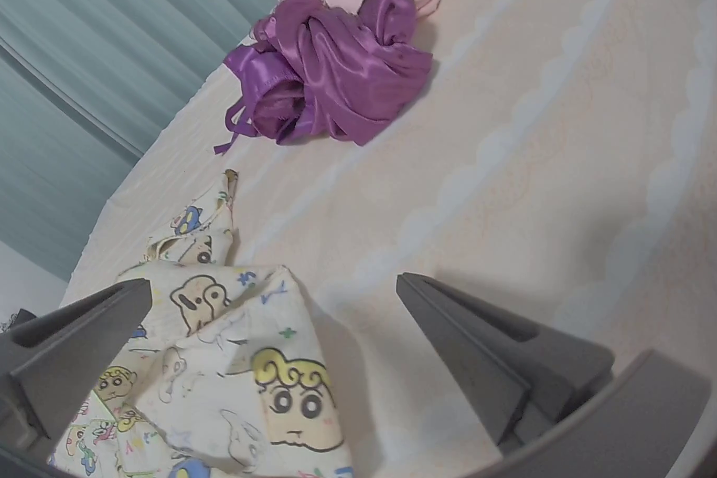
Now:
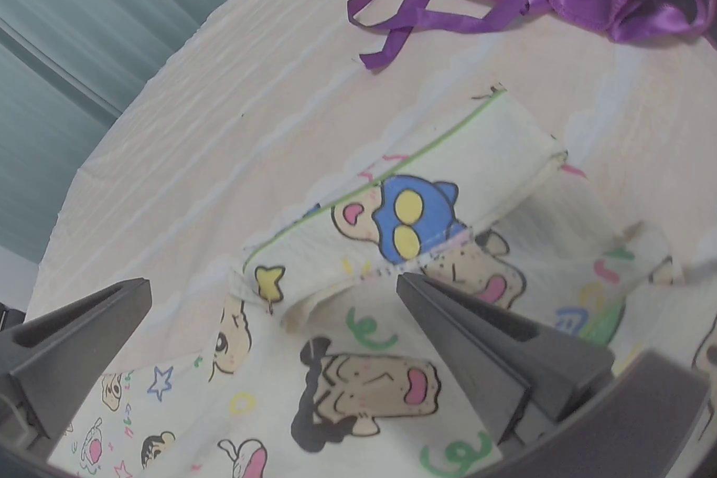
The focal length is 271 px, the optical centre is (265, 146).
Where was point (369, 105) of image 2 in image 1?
[208, 171]
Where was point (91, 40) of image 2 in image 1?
[115, 93]
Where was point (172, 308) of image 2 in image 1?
[133, 262]
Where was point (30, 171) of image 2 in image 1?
[65, 199]
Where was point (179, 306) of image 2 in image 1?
[135, 260]
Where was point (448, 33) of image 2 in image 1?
[242, 134]
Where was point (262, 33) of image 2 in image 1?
[210, 111]
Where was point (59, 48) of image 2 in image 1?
[90, 99]
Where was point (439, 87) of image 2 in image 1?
[223, 164]
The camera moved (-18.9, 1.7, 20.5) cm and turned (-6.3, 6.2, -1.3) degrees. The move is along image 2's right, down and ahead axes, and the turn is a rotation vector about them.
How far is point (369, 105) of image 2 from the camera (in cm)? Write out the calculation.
Same point in image 1: (208, 171)
Lens distortion: small
Without the rotation = (208, 171) rotated by (6.3, -6.2, 1.3) degrees = (177, 140)
Disparity in x = 177 - 369 = -192 px
Pixels from centre = 177 - 265 = -88 px
Depth = (focal length * move right - pixels from centre * move ahead) / disparity = (271 * (-18.9) - (-88) * 20.5) / (-192) = (-5121.9 - (-1804)) / (-192) = -3317.9 / (-192) = 17.3 cm
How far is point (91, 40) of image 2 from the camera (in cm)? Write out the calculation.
Same point in image 1: (115, 93)
Lens distortion: too large to triangulate
Depth by eye: about 107.8 cm
